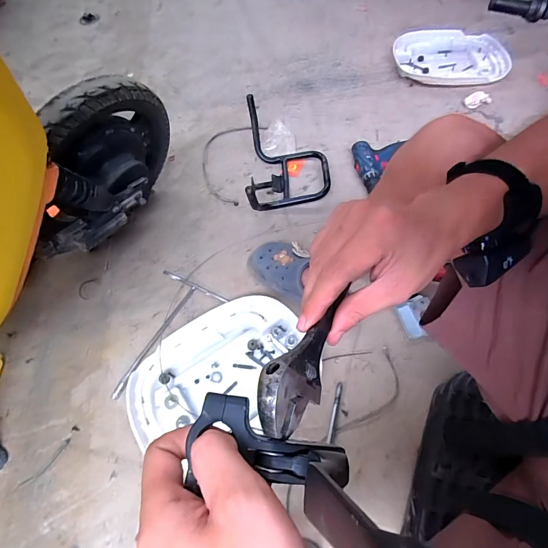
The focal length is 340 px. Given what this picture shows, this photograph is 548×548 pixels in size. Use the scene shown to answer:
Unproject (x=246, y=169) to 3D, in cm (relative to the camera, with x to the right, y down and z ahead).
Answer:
(-7.8, -29.6, 97.4)

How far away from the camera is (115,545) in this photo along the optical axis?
0.567 m

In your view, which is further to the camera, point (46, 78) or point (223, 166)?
point (46, 78)

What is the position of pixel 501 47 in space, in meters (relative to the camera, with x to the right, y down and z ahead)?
(0.777, -0.774, 1.179)

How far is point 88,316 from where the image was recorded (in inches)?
30.19

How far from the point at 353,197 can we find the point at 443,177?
0.538m

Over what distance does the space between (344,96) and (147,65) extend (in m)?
0.829

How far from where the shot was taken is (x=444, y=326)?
41.0 cm

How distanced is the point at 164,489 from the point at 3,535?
66.2cm

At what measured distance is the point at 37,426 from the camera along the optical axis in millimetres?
660

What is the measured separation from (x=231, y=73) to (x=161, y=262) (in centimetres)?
75.8

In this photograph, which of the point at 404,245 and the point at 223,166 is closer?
the point at 404,245

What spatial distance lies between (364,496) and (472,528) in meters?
0.290

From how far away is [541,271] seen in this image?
331 millimetres

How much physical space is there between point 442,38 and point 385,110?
1.349 ft

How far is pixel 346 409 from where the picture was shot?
2.147 feet

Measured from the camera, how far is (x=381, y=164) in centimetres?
88.6

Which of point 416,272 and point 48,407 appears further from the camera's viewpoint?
point 48,407

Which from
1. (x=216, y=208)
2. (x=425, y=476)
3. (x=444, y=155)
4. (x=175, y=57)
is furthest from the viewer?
(x=175, y=57)

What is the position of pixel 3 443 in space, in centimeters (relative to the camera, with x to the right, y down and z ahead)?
(-50.8, 31.9, 64.7)

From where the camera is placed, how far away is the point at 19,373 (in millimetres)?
713

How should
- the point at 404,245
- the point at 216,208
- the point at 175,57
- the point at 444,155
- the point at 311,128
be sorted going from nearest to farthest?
the point at 404,245 < the point at 444,155 < the point at 216,208 < the point at 311,128 < the point at 175,57

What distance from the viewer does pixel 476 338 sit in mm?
382
